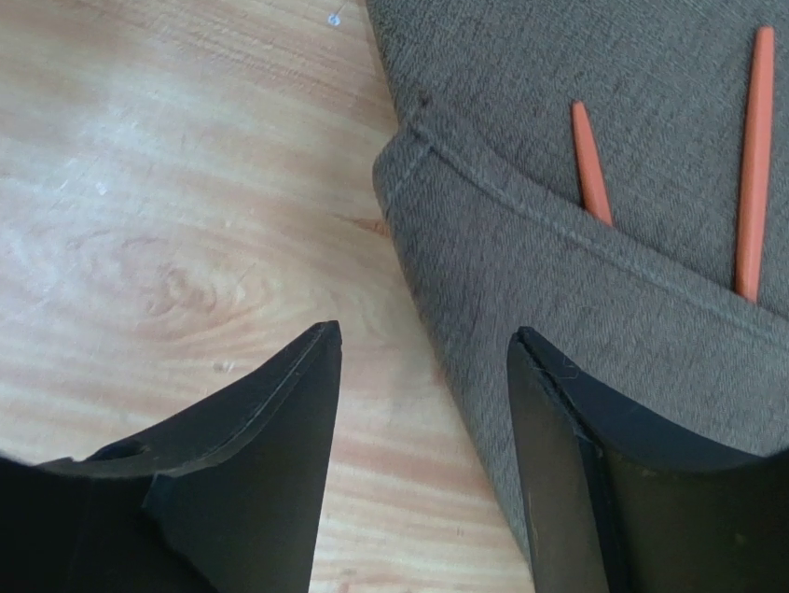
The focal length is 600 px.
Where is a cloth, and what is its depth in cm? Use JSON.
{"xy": [532, 22], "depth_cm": 17.7}
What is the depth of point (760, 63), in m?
0.194
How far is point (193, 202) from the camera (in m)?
0.167
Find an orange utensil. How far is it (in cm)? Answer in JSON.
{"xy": [756, 132], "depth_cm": 19.9}
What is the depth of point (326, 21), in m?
0.164
